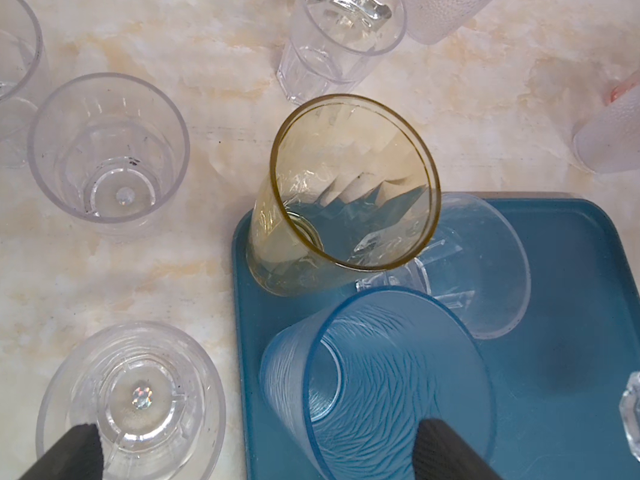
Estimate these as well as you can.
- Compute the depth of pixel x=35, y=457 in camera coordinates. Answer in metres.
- Around 0.224 m.
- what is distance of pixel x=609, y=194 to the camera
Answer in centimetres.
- Around 46.4 cm.
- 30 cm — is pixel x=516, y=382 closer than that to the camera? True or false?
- False.
